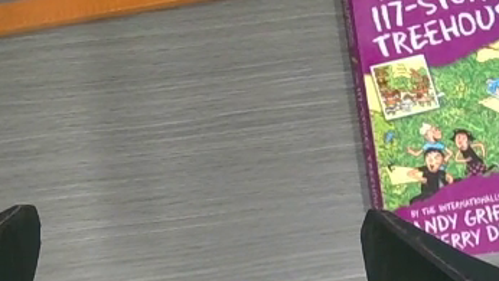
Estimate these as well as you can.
- Would you need to subtract from the purple booklet's x-coordinate to reach the centre's x?
(1) yes
(2) no
- (1)
- If this image is rotated 90 degrees counterclockwise, would the purple booklet end up above or below the gripper?
(1) above
(2) below
- (1)
